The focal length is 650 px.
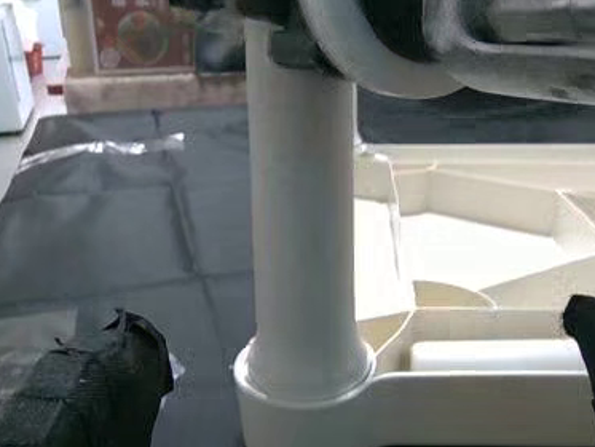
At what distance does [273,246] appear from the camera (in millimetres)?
212

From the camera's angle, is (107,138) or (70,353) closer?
(70,353)

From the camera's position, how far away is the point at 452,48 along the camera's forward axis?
13.1 centimetres

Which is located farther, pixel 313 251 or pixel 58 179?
pixel 58 179

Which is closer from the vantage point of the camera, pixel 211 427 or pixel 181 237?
pixel 211 427

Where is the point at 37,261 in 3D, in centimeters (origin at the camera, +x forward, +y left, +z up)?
(43.1, 16.8, -2.5)

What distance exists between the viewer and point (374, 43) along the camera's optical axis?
0.15 metres

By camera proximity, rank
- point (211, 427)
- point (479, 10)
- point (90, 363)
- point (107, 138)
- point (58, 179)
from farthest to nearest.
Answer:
point (107, 138) > point (58, 179) > point (211, 427) > point (479, 10) > point (90, 363)

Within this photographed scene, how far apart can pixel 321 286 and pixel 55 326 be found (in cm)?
19.5

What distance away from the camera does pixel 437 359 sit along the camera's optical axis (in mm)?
250

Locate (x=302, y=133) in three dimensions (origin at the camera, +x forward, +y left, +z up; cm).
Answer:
(19.6, -0.2, 2.7)

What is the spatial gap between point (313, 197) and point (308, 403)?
7.3cm

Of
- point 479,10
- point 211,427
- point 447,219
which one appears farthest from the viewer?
point 447,219

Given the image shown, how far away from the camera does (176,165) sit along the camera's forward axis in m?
0.63

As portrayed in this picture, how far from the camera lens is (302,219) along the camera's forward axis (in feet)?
0.67

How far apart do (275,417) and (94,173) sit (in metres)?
0.44

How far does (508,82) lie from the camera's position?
0.13 m

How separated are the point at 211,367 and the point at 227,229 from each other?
17.9 cm

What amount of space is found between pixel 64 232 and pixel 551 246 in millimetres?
336

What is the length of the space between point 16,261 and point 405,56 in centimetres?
35.0

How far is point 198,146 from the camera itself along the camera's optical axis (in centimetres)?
68.4

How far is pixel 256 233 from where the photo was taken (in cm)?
22.0

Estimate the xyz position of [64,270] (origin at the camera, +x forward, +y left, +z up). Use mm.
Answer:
(416, 146, -30)
